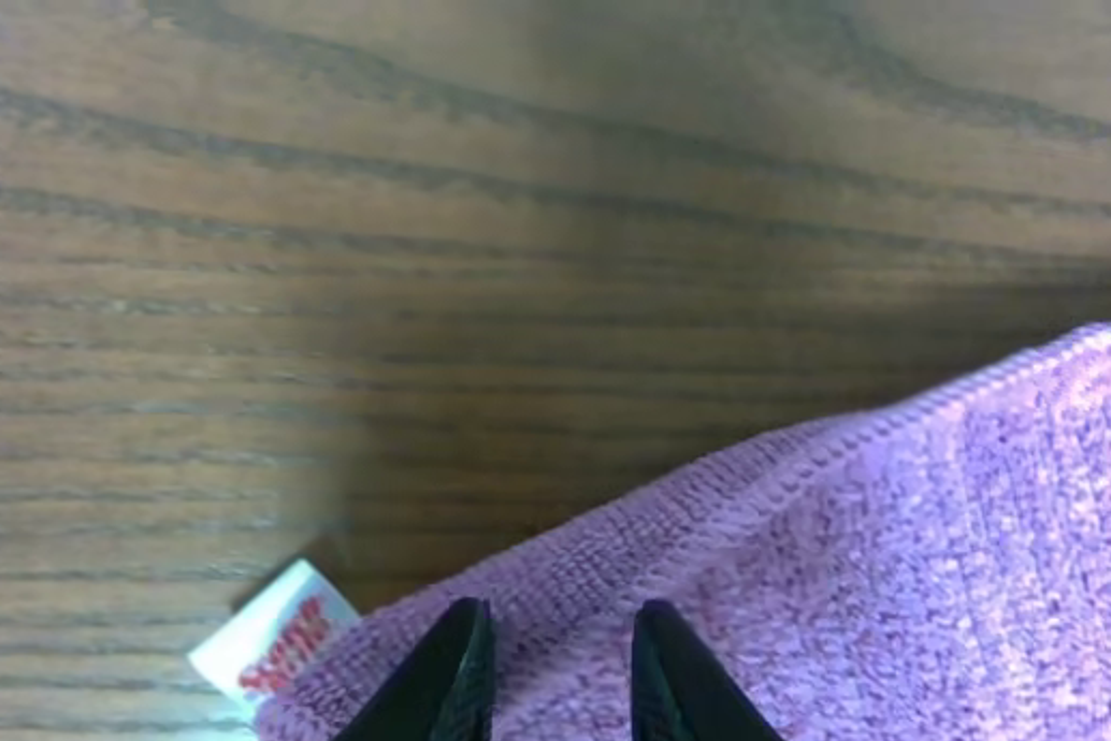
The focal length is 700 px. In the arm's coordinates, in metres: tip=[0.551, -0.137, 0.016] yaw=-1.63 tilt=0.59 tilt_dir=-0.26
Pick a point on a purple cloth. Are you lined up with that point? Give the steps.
Purple cloth: pixel (946, 561)
Where the gripper would land: (539, 613)
Gap right in the image: about 0.071 m
Gap up in the image: about 0.007 m
Image right, in the arm's axes = (cos(yaw), sin(yaw)) = (cos(-1.63), sin(-1.63)) = (-0.059, -0.998)
Image up, in the arm's axes = (-sin(yaw), cos(yaw)) = (0.998, -0.059)
Move = gap right * image right + gap up * image up = 0.071 * (-0.059, -0.998) + 0.007 * (0.998, -0.059) = (0.003, -0.071) m
Target = tip + move = (0.551, -0.137) + (0.003, -0.071) = (0.554, -0.208) m
Length of the move = sqrt(0.003^2 + (-0.071)^2) = 0.071 m
Lined up (within 0.02 m)? 0.071 >= 0.02, so no
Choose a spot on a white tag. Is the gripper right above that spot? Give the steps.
White tag: pixel (263, 647)
Where the gripper would land: (539, 613)
Gap right in the image: about -0.044 m
Gap up in the image: about -0.007 m
Image right, in the arm's axes = (cos(yaw), sin(yaw)) = (cos(-1.63), sin(-1.63)) = (-0.059, -0.998)
Image up, in the arm's axes = (-sin(yaw), cos(yaw)) = (0.998, -0.059)
Move = gap right * image right + gap up * image up = -0.044 * (-0.059, -0.998) + (-0.007) * (0.998, -0.059) = (-0.004, 0.044) m
Target = tip + move = (0.551, -0.137) + (-0.004, 0.044) = (0.547, -0.093) m
Length of the move = sqrt((-0.004)^2 + 0.044^2) = 0.044 m
Lined up (within 0.02 m)? 0.044 >= 0.02, so no
